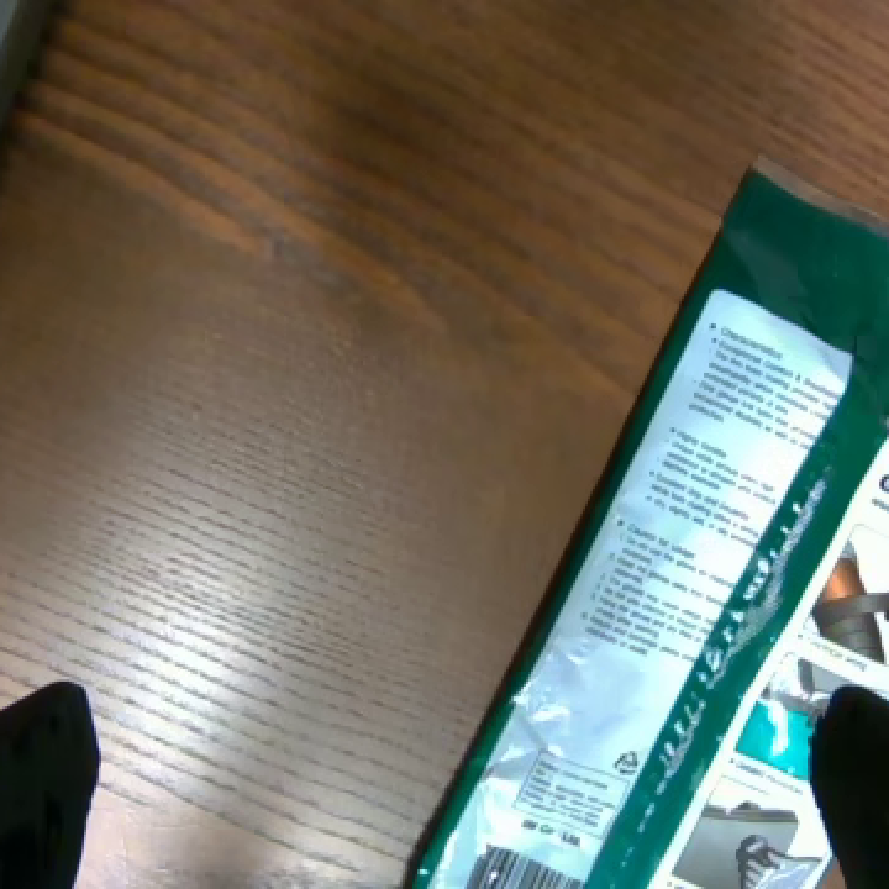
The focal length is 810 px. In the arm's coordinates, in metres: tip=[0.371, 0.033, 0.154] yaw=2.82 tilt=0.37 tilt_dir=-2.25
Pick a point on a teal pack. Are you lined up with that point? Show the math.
Teal pack: pixel (863, 393)
Spot straight below the gripper: (375, 497)
Error right in the picture ≈ 0.155 m
Error up in the picture ≈ 0.035 m
Picture right, in the arm's axes = (cos(yaw), sin(yaw)) = (cos(2.82), sin(2.82)) = (-0.949, 0.316)
Picture up, in the arm's axes = (-sin(yaw), cos(yaw)) = (-0.316, -0.949)
Move = error right × picture right + error up × picture up = 0.155 × (-0.949, 0.316) + 0.035 × (-0.316, -0.949) = (-0.158, 0.016) m
Goal = tip + move = (0.371, 0.033) + (-0.158, 0.016) = (0.213, 0.049) m
Length of the move = √((-0.158)² + 0.016²) = 0.159 m
Lined up (within 0.02 m)? 0.159 ≥ 0.02, so no
